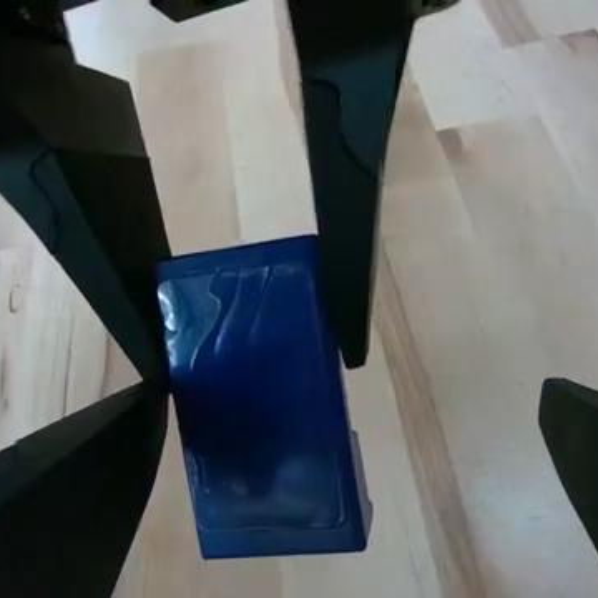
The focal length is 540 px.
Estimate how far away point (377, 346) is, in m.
0.185
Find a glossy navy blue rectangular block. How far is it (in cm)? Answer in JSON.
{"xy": [256, 374], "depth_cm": 10.1}
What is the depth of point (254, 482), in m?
0.103
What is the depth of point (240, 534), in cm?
10.4
